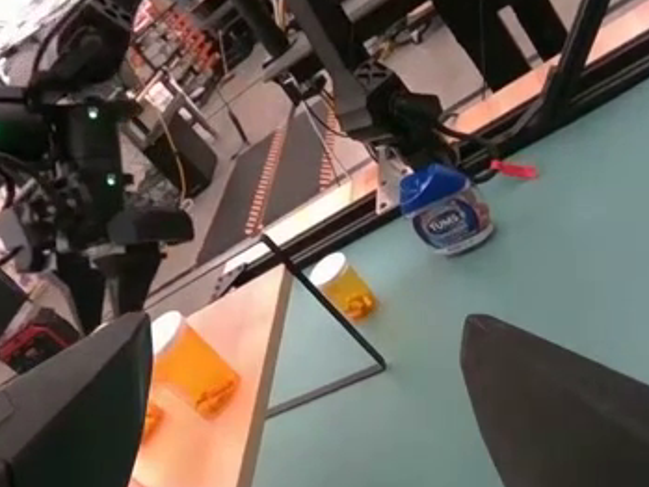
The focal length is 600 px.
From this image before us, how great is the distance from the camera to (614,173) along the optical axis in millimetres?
572

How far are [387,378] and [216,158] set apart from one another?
4000mm

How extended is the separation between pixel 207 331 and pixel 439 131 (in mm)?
354

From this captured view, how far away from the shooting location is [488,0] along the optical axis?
990mm

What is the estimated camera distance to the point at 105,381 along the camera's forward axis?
7.8cm

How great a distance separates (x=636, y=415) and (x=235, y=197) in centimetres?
367.3

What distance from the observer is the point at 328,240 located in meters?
0.811

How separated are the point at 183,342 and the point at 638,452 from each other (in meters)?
0.357

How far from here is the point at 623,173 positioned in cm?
56.3

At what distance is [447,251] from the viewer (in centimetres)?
63.0

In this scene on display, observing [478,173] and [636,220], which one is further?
[478,173]

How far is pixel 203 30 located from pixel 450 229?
4.341m

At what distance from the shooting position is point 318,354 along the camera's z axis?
0.652 meters

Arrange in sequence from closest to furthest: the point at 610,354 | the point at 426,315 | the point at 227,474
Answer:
the point at 227,474
the point at 610,354
the point at 426,315

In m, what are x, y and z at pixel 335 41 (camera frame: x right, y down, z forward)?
(0.010, -0.209, 0.627)

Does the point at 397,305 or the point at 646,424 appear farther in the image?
the point at 397,305

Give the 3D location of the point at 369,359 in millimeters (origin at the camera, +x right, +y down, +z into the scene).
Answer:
(41, 112, 594)

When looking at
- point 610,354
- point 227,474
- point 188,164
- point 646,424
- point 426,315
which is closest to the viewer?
point 646,424

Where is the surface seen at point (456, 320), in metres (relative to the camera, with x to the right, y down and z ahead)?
(0.116, 0.069, 0.559)

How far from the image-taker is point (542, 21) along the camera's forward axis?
1.415 metres

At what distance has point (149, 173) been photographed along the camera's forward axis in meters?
4.060

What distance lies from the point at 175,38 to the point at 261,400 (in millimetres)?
4431

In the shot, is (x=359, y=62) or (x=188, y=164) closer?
(x=359, y=62)
